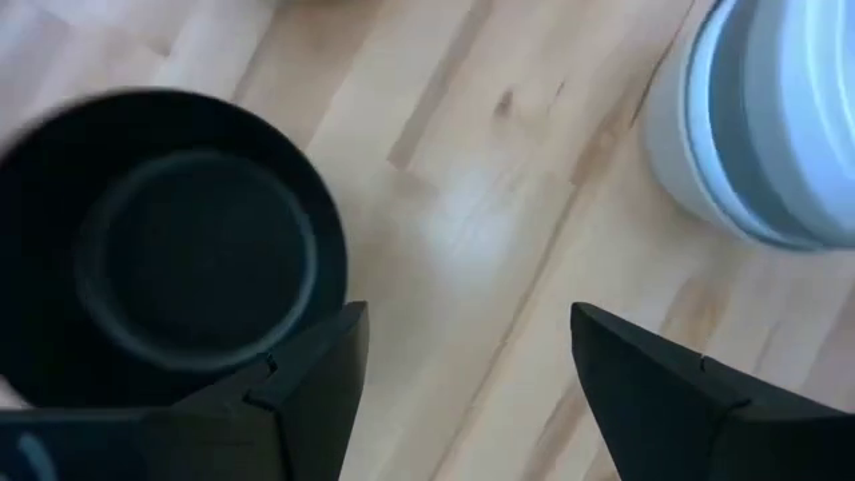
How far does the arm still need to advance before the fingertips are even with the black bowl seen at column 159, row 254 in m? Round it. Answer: about 0.14 m
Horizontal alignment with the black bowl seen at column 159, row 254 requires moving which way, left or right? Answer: left
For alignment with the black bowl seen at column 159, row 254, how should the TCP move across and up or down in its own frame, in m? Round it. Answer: left 0.17 m and down 0.04 m
